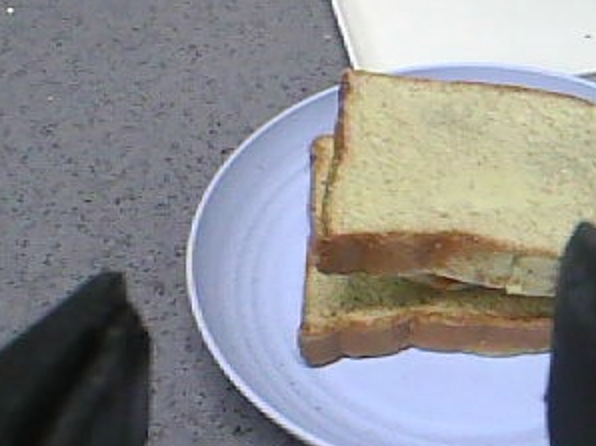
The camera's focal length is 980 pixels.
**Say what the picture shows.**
Two dark gripper fingers are in front of a pale blue plate holding two stacked slices of bread, on a speckled grey surface with a white object at the top edge.

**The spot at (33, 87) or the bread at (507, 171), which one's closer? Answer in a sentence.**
Comparing the bread at (507, 171) and the spot at (33, 87), the smaller distance from the camera belongs to the bread at (507, 171).

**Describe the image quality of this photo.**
Slightly soft and grainy

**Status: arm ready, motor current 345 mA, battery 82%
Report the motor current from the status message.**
345 mA

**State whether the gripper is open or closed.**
The gripper is open.

